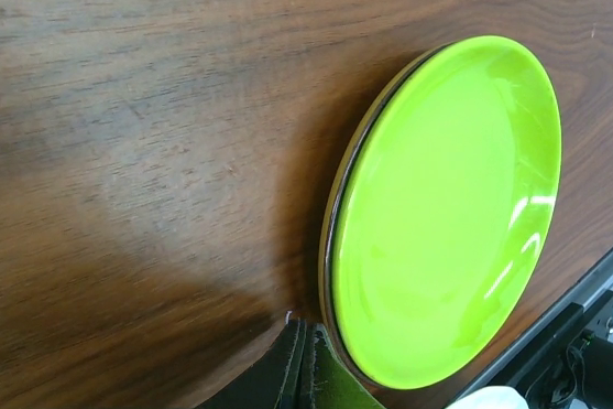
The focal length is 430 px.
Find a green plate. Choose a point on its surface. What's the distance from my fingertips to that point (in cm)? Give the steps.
Where the fingertips would meet: at (306, 332), depth: about 14.8 cm
Green plate: at (441, 202), depth: about 19.7 cm
Ahead = object depth - fingertip depth = 19.7 - 14.8 = 4.9 cm
Right of the fingertips: about 5.9 cm
Down from the fingertips: about -5.2 cm
Straight-line distance = sqrt(ahead^2 + right^2 + down^2) = sqrt(4.9^2 + 5.9^2 + (-5.2)^2) = 9.3 cm
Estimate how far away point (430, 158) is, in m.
0.182
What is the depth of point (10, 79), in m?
0.090
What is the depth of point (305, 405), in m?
0.080
